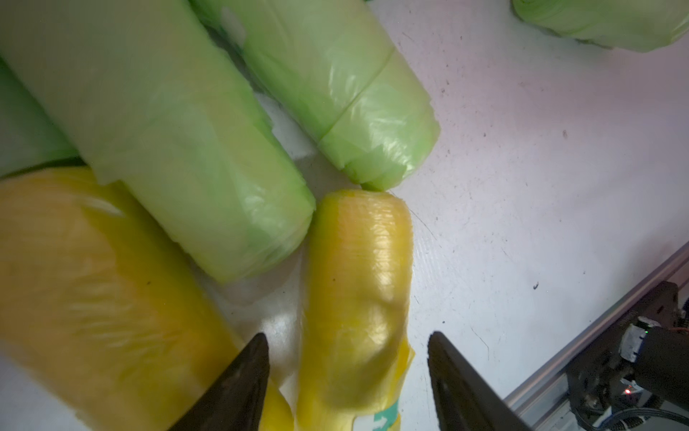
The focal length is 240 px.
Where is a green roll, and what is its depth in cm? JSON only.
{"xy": [321, 56], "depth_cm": 8.2}
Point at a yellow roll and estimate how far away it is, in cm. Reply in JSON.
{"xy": [357, 353], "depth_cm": 9.6}
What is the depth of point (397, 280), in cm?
10.0
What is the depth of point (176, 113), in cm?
6.5
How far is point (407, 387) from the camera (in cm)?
16.5
